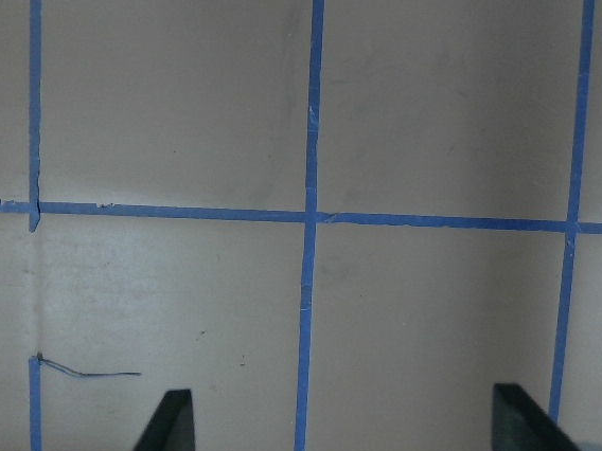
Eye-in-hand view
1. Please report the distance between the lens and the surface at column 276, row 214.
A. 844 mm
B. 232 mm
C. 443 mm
C.
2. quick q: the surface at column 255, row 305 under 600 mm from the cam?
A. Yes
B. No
A.
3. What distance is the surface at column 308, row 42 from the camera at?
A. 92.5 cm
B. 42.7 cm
B.
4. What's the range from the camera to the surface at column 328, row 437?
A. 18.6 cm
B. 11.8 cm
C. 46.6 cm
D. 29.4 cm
C.
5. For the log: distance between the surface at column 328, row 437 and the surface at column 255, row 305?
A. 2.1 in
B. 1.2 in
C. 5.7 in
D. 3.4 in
C.
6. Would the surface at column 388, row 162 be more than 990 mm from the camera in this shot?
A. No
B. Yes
A.
